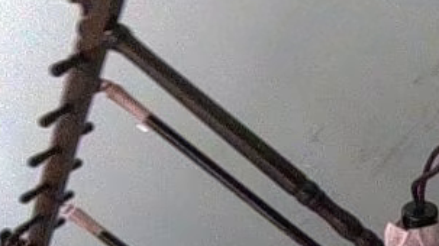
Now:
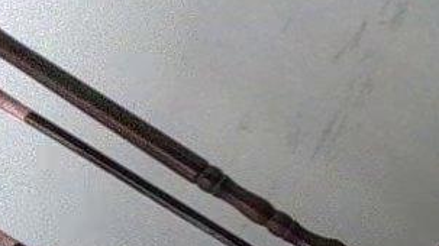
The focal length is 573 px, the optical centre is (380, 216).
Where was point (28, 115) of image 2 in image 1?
[148, 116]
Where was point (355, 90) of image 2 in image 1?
[428, 115]
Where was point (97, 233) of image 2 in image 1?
[151, 223]
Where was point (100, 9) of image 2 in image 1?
[193, 14]
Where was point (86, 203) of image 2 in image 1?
[145, 193]
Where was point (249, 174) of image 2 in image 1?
hidden
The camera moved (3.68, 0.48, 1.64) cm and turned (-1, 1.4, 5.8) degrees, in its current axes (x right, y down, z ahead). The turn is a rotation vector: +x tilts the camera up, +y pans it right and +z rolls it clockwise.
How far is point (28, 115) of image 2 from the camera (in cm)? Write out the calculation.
Match in image 1: (148, 116)
Lens distortion: too large to triangulate
Depth by eye: about 26.6 cm
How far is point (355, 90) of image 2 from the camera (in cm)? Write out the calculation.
Match in image 1: (428, 115)
Lens distortion: small
Without the rotation = (428, 115) rotated by (1, -1.4, -5.8) degrees = (403, 101)
Shift in x = 403 - 355 = 48 px
Pixels from centre = 403 - 380 = 23 px
Depth = (focal length * move right - pixels from centre * move ahead) / shift = (573 * 3.68 - 23 * 1.64) / 48 = (2108.64 - 37.72) / 48 = 2070.92 / 48 = 43.1 cm
